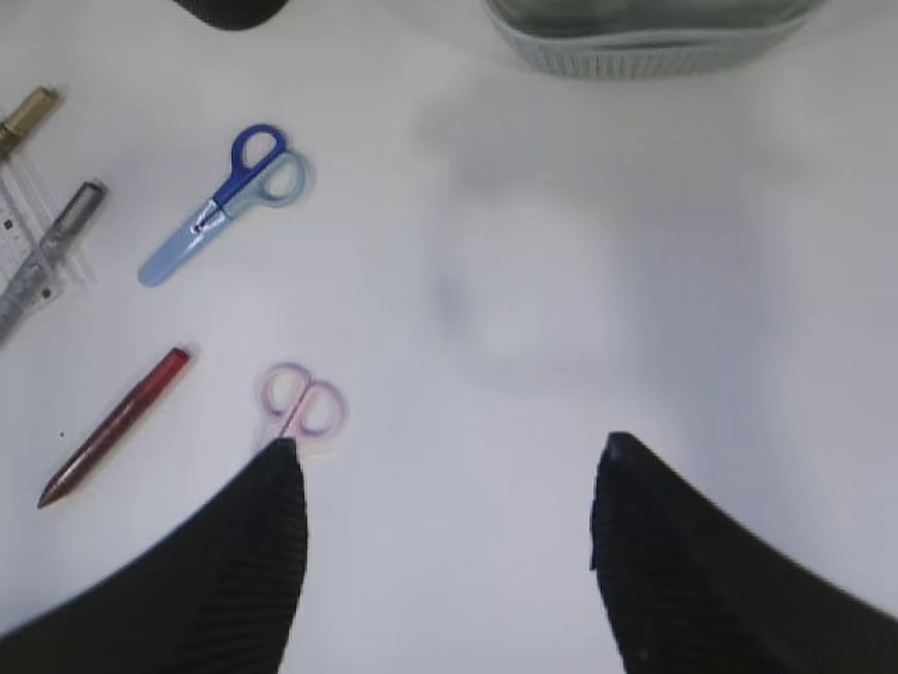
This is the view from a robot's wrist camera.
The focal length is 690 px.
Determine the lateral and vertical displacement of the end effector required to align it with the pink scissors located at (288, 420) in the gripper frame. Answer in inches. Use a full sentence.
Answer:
To line the gripper up with the pink scissors located at (288, 420) in its own frame, it should move 3.4 inches left and 5.8 inches down.
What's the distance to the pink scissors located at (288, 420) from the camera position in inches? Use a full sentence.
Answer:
The distance from the camera to the pink scissors located at (288, 420) comes out to 15.6 inches.
